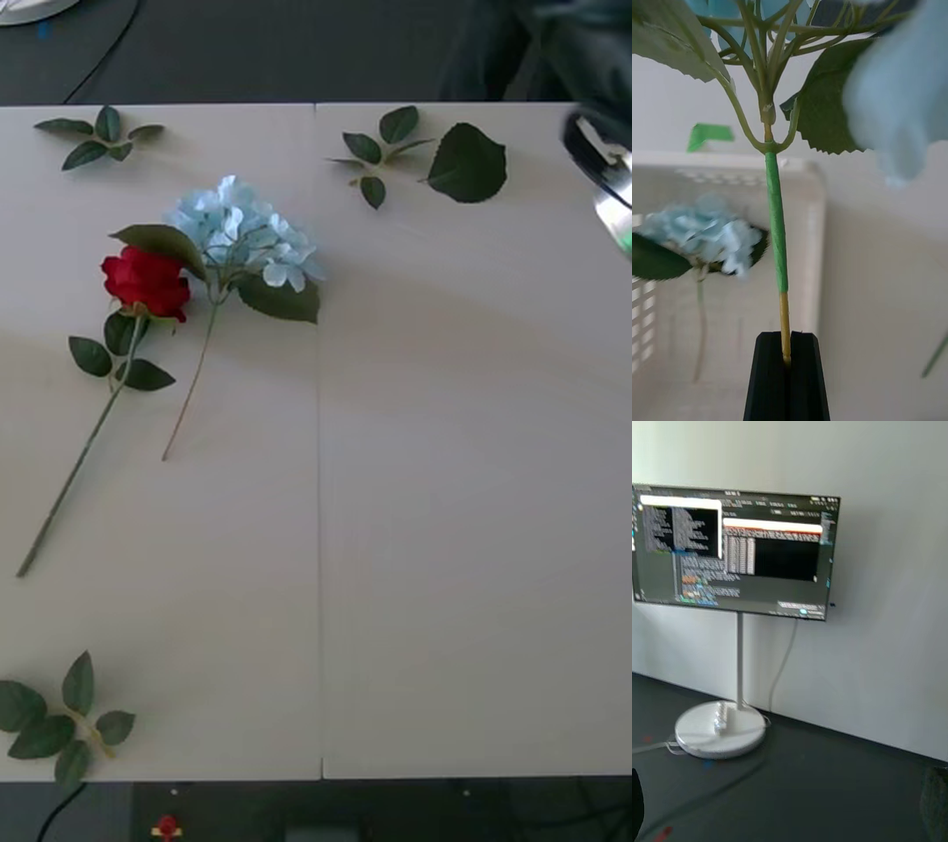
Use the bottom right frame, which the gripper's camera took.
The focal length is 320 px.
Operator: Going by depth from the camera, is the point at (808, 827) the nearer one relative to the stand at (740, 660)? Answer in JSON.
Robot: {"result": true}
Operator: What depth does the camera see the point at (815, 649) at in feet? Answer in JSON.
Robot: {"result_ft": 6.5}
Operator: Does the point at (757, 593) lie farther from the camera than the point at (635, 464)? Answer in JSON.
Robot: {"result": false}
Operator: Estimate the distance between the camera and the point at (845, 496). [feet] Answer in JSON.
Robot: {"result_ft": 5.4}
